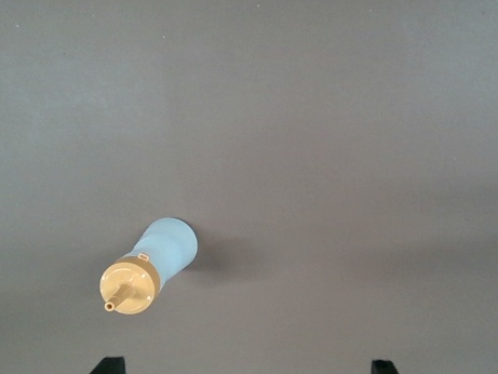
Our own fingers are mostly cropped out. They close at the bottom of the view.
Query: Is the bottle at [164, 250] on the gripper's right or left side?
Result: My answer: left.
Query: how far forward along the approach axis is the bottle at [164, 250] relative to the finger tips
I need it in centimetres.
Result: About 29.2 cm, forward only.
